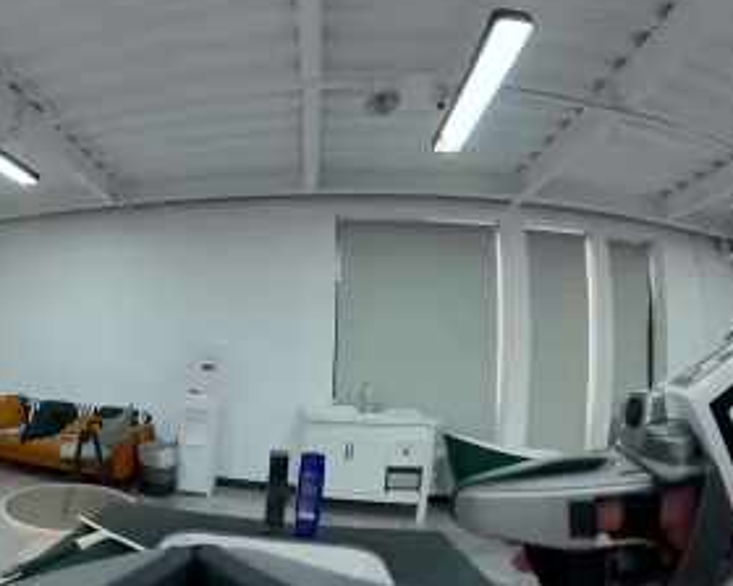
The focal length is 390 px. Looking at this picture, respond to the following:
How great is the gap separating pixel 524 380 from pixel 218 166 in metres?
3.250

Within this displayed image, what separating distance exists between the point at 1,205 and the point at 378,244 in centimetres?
390.0

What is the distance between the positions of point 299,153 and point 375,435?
2.264 metres

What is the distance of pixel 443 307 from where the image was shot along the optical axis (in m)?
3.781

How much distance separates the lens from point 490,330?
12.595 feet

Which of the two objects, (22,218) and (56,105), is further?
(22,218)

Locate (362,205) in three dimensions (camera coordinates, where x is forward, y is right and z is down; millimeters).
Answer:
(3716, -17, -783)

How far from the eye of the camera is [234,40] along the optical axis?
1932 millimetres

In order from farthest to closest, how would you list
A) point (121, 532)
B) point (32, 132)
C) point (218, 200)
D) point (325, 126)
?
point (218, 200) → point (325, 126) → point (32, 132) → point (121, 532)

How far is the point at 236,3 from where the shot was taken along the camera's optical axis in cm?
169.6

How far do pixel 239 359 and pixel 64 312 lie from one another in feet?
5.956

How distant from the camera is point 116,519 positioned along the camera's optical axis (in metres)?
0.609

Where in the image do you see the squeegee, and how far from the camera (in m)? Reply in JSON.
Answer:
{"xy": [61, 553], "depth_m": 0.401}

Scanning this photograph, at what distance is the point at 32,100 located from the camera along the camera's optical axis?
1.858 metres

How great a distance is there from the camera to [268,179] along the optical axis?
11.221ft

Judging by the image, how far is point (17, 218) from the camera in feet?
10.032

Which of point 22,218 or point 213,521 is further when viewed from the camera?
point 22,218

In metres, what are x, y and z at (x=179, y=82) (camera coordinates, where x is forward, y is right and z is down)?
(2.152, -1.020, -1.345)
